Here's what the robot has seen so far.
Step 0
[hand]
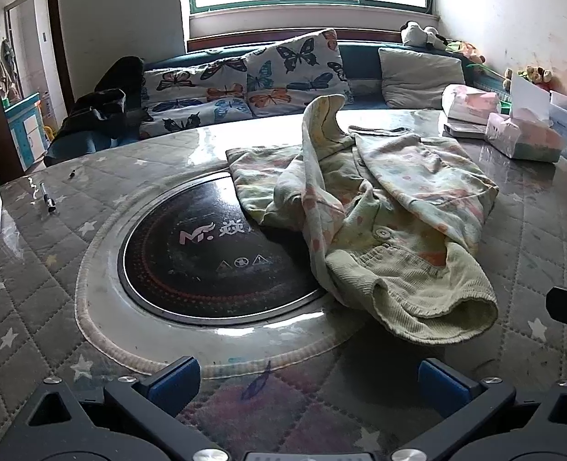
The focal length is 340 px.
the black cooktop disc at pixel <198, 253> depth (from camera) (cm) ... 29.9
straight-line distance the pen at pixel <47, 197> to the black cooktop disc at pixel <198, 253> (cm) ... 30.9
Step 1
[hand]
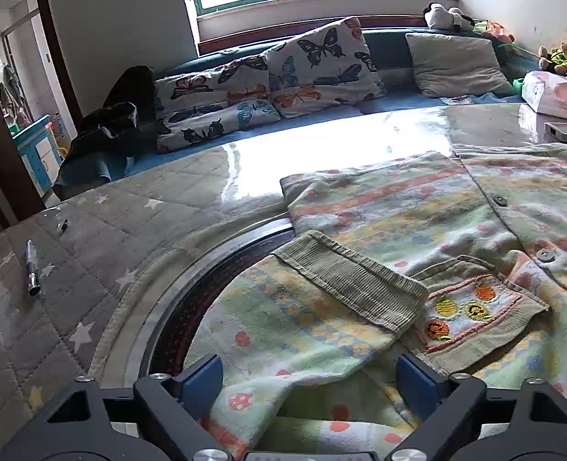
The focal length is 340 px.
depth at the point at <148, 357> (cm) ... 18.8
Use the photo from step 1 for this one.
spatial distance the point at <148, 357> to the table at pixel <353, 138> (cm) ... 32.5
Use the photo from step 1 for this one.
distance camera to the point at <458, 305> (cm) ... 17.0
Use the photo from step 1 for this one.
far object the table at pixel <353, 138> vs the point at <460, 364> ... table at pixel <353, 138>
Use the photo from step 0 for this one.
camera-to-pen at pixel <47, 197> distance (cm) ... 41.7
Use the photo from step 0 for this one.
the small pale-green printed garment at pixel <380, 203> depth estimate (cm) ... 30.1
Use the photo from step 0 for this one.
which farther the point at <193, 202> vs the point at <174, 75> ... point at <174, 75>
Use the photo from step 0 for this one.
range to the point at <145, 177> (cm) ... 44.4
